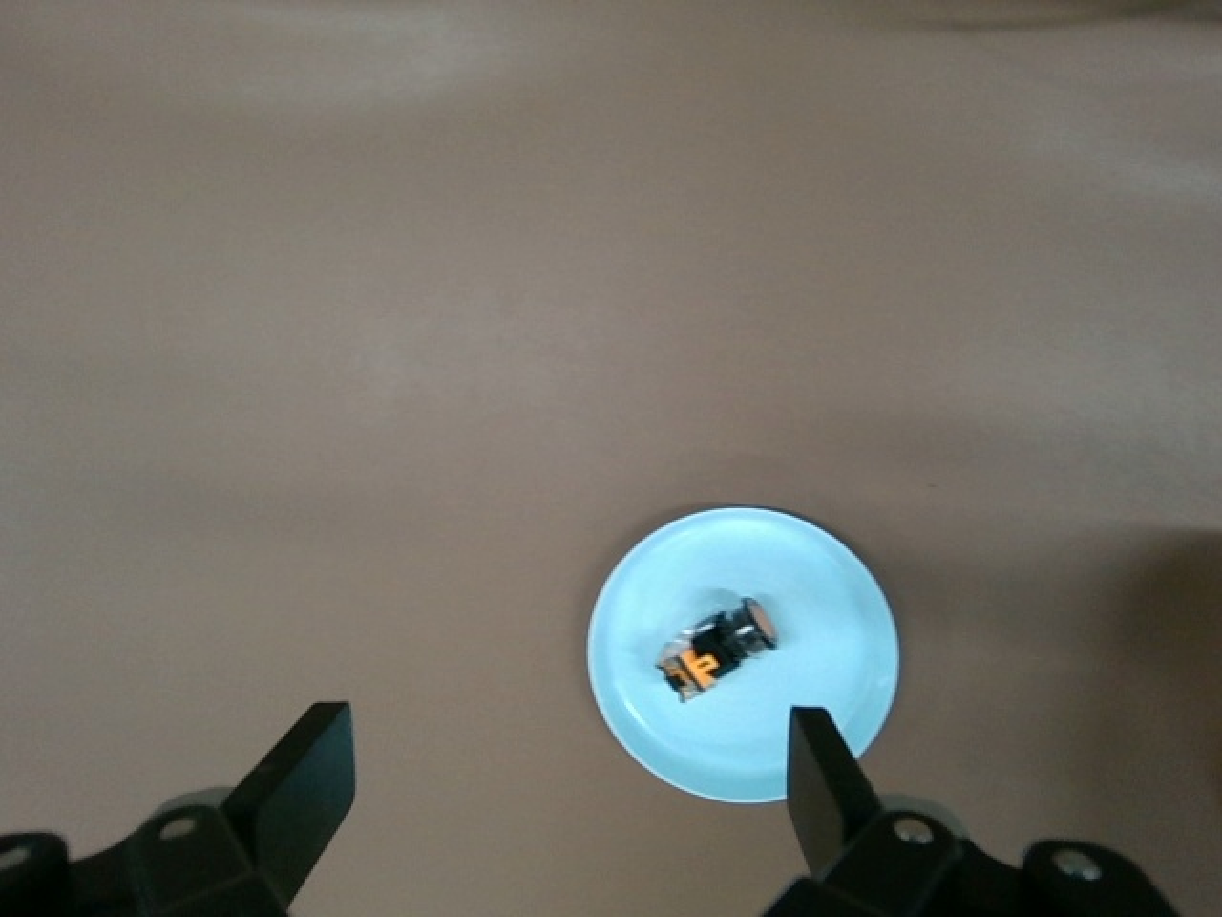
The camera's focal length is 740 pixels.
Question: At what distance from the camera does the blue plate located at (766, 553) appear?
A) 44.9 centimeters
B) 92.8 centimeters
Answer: A) 44.9 centimeters

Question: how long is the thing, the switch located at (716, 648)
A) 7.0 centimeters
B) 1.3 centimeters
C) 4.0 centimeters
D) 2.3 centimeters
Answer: A) 7.0 centimeters

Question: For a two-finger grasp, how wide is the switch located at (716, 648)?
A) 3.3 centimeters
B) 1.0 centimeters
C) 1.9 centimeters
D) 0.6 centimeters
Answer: A) 3.3 centimeters

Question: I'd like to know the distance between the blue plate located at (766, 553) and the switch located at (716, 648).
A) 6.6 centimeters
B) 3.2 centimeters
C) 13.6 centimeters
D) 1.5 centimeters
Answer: A) 6.6 centimeters

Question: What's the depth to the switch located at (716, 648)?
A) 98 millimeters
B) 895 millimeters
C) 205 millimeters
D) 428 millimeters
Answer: D) 428 millimeters

